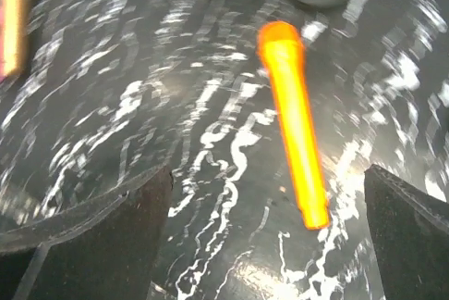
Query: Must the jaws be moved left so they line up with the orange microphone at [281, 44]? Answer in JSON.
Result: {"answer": false}
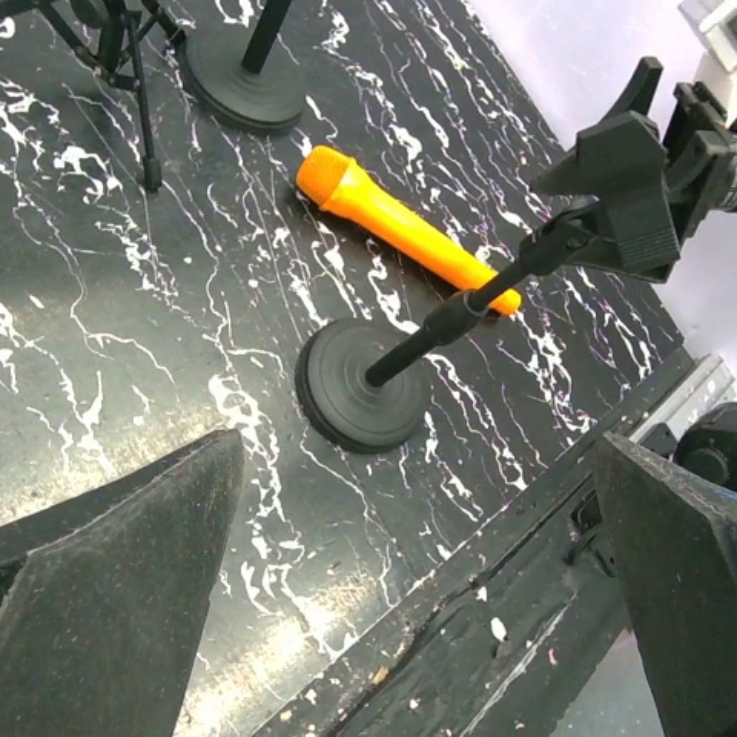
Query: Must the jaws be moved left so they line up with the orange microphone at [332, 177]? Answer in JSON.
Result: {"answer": true}
